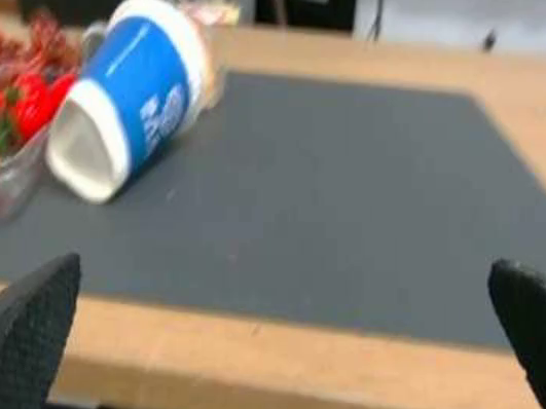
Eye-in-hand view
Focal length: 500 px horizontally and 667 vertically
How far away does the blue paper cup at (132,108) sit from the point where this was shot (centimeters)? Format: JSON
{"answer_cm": 31.0}

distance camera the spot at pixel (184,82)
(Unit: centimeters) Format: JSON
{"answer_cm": 35.8}

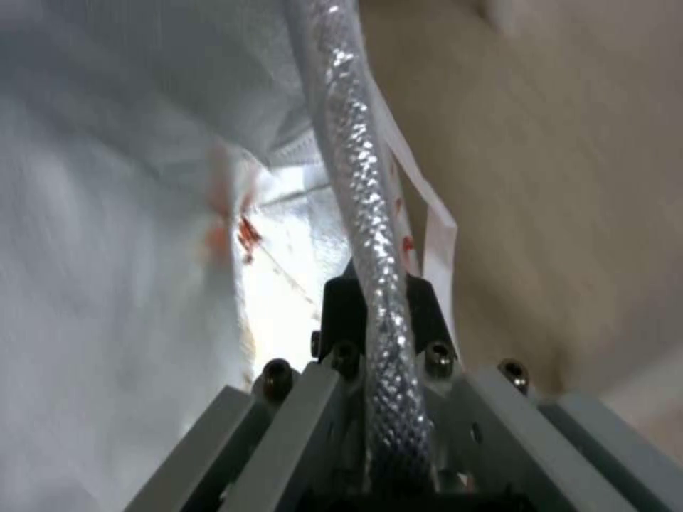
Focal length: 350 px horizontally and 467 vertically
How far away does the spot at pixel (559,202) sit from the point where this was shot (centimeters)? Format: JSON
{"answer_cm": 43.1}

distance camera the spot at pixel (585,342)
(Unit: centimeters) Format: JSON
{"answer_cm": 36.4}

